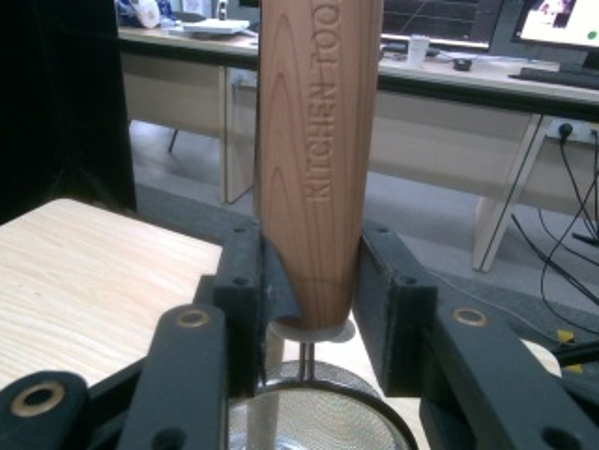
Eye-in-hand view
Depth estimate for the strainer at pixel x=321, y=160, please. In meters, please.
About 0.087 meters from the camera.

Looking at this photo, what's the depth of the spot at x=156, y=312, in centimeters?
Roughly 48.2 centimeters from the viewpoint.

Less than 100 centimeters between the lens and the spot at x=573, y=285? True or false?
false

